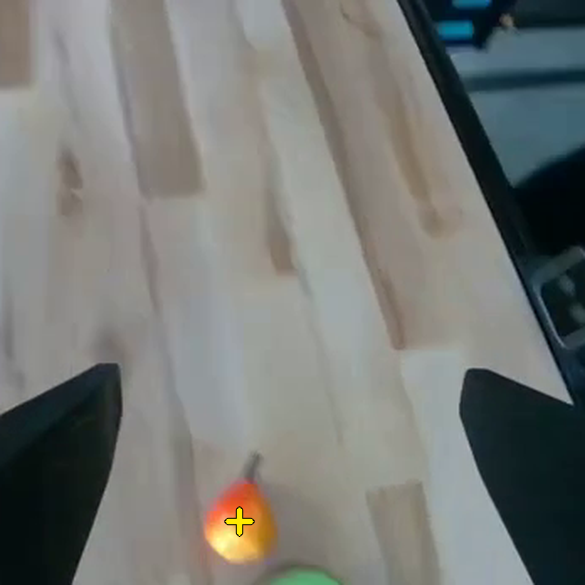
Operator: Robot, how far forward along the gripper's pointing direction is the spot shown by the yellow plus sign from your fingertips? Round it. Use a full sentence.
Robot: Moving straight along its axis, the tool tip reaches the level of the spot shown by the yellow plus sign after 0.10 meters.
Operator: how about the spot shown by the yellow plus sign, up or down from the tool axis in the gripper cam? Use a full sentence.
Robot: To line up on the spot shown by the yellow plus sign, the camera view shows the gripper should go down.
